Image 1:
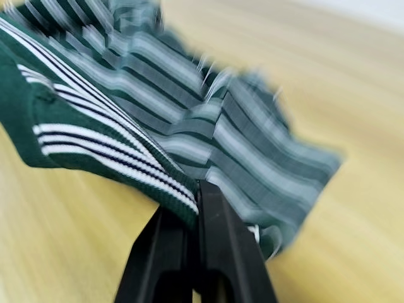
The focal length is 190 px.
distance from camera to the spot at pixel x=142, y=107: 8 inches
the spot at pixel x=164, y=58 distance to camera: 9 inches
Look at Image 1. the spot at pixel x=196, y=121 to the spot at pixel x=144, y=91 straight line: 3 inches
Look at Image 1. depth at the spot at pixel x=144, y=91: 8 inches
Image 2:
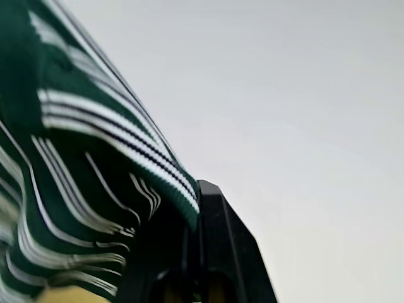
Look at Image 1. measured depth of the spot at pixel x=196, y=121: 7 inches
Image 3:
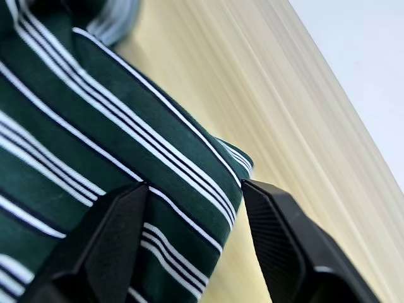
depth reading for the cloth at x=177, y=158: 4 inches
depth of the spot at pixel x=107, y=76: 4 inches
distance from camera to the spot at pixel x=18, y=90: 3 inches
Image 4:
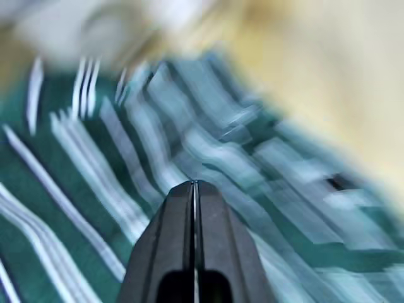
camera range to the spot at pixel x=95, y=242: 6 inches
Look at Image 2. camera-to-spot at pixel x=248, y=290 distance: 2 inches
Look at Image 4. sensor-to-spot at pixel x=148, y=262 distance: 2 inches
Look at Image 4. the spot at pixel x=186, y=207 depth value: 3 inches
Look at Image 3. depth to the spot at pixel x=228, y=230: 4 inches
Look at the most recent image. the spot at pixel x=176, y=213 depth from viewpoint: 3 inches
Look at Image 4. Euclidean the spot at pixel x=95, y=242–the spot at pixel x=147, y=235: 4 inches
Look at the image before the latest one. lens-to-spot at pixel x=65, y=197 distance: 3 inches
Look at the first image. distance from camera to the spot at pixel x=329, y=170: 6 inches
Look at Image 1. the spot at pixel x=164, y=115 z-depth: 8 inches
